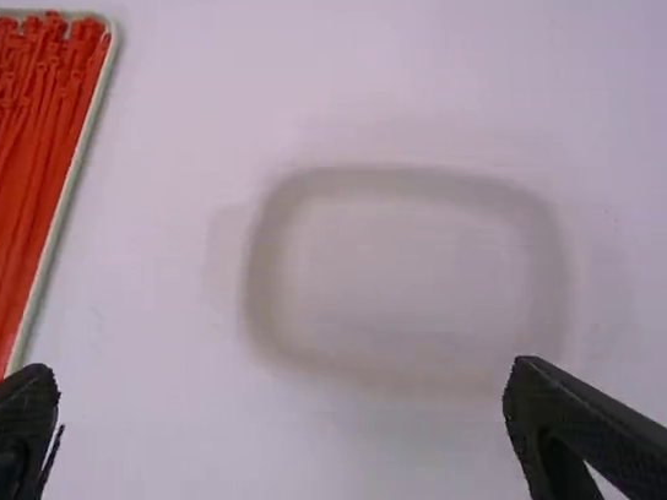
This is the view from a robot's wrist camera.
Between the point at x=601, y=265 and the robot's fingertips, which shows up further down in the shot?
The robot's fingertips.
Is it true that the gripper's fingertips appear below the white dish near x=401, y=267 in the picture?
Yes.
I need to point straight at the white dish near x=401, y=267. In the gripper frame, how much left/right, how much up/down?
8 centimeters right, then 10 centimeters down.
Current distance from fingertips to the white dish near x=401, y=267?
23 centimeters.
